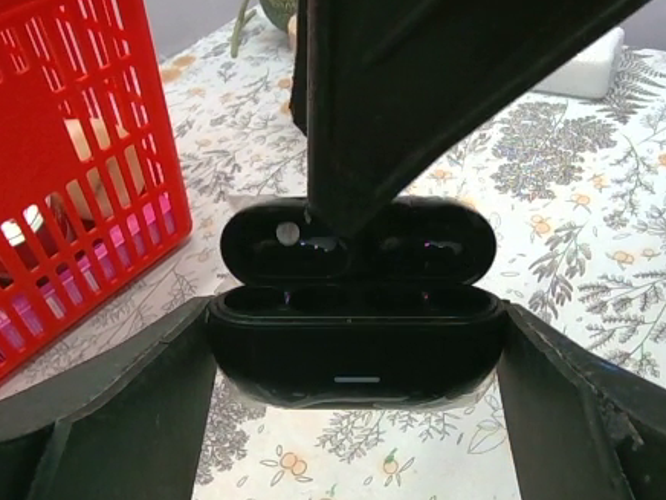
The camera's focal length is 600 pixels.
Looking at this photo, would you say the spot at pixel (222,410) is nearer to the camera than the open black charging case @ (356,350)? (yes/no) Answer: No
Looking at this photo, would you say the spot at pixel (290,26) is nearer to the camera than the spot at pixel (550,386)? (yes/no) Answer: No
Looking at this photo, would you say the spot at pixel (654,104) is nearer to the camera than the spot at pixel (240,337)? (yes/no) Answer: No
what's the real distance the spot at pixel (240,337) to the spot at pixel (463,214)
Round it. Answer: 2 inches
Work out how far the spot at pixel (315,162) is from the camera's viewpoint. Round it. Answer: 5 inches
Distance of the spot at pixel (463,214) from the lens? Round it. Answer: 5 inches
